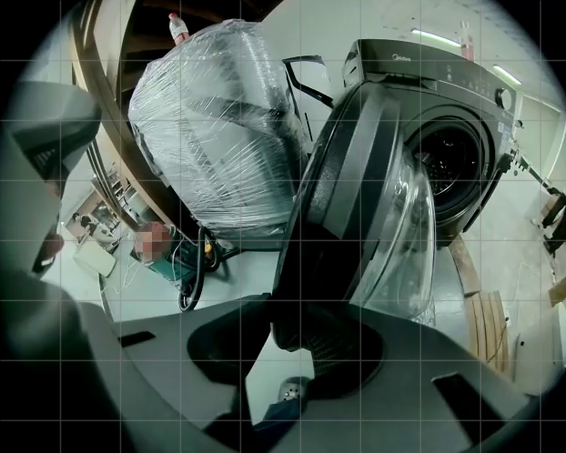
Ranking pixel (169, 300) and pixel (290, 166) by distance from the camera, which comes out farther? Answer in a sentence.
Pixel (169, 300) is the more distant one.

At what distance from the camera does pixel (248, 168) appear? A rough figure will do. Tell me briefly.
Close to 474mm.

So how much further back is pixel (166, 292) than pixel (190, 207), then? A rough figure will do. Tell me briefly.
By about 145mm.

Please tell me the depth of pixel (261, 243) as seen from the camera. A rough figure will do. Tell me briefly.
Roughly 786mm from the viewpoint.

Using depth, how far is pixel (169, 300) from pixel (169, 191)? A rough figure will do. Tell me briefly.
Roughly 820mm.

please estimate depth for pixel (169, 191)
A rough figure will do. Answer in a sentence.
I'd estimate 871mm.

